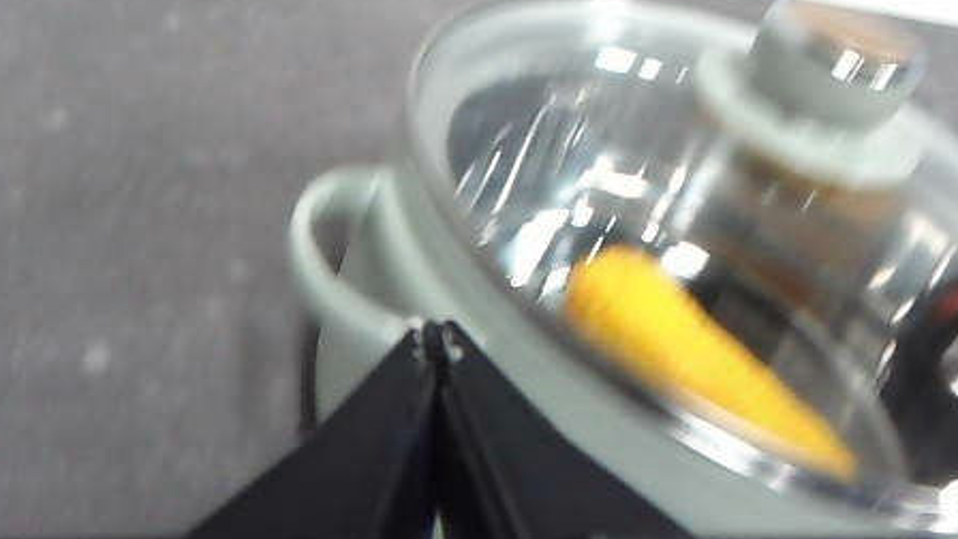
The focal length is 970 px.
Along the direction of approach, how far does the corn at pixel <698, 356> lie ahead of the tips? The forward distance from the fingertips along the gripper's axis to the corn at pixel <698, 356> is 15.9 cm.
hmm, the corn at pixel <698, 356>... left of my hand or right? The corn at pixel <698, 356> lies to the gripper's right.
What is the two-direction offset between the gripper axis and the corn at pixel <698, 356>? To center the corn at pixel <698, 356> on the tool axis, the gripper moves 8.6 cm right and 10.0 cm down.
